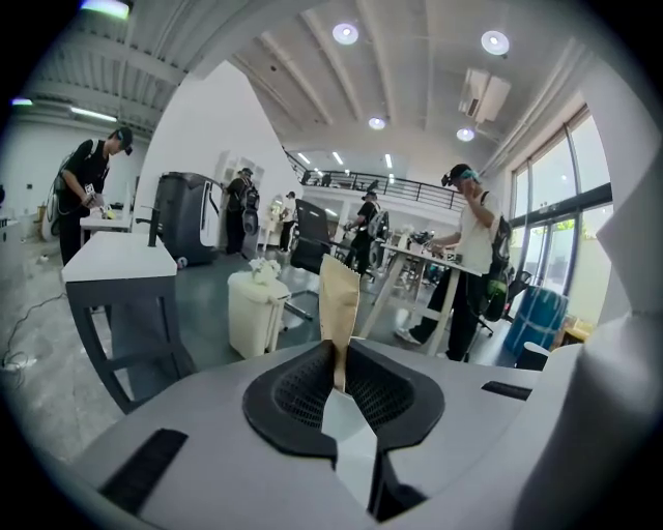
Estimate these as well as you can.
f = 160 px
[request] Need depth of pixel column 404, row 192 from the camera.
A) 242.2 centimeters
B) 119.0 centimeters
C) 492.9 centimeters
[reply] C)
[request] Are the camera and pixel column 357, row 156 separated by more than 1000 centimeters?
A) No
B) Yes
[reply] A)
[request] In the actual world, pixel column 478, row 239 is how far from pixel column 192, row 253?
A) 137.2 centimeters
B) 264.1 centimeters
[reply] B)
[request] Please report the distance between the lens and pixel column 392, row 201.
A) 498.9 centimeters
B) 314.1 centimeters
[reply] A)
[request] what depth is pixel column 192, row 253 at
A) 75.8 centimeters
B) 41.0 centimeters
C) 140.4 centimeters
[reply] C)
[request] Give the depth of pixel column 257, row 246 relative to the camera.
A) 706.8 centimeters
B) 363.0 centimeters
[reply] B)
